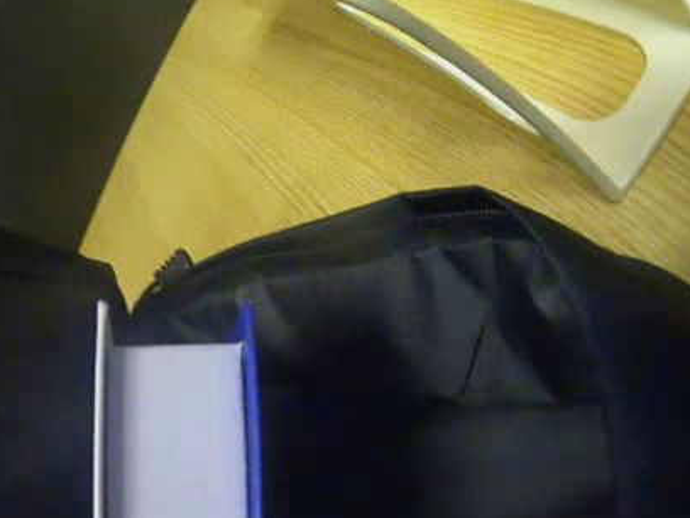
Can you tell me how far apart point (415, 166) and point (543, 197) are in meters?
0.071

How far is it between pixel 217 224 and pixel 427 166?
0.176m

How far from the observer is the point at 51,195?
21.79 inches

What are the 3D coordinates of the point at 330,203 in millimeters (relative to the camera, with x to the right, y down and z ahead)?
(-6, -33, 286)

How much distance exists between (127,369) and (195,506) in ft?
0.118

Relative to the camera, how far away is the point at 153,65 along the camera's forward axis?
1.762 feet

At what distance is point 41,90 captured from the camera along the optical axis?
1.550ft

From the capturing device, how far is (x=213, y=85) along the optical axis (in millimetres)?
427

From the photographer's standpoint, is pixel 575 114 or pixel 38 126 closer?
pixel 575 114

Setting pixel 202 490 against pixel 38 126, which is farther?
pixel 38 126

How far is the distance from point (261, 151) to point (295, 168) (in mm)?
45

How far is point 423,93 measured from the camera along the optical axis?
9.90 inches

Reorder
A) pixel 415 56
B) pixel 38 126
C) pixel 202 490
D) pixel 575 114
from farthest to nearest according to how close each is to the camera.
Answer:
pixel 38 126
pixel 415 56
pixel 575 114
pixel 202 490

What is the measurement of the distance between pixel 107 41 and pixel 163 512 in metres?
0.540

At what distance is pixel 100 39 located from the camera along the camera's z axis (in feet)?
1.568

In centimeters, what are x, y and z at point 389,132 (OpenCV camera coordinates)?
(2.5, -7.1, 26.5)

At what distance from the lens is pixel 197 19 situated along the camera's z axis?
0.499m

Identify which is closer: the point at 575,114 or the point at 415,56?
the point at 575,114

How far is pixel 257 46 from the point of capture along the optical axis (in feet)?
1.274

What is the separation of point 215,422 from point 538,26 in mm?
220

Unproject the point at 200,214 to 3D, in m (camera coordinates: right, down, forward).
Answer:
(-0.104, -0.039, 0.389)

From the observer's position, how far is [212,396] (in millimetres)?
107

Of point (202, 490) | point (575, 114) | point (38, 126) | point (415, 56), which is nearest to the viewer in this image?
point (202, 490)
